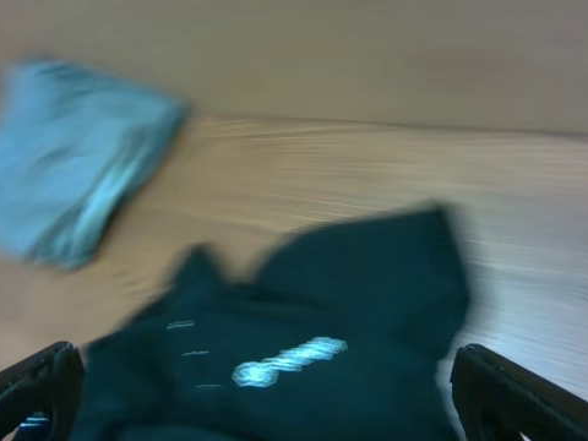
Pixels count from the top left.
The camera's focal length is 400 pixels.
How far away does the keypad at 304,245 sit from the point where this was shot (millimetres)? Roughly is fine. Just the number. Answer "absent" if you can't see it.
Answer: absent
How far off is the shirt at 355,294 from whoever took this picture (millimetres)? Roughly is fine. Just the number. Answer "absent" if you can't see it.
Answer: 406
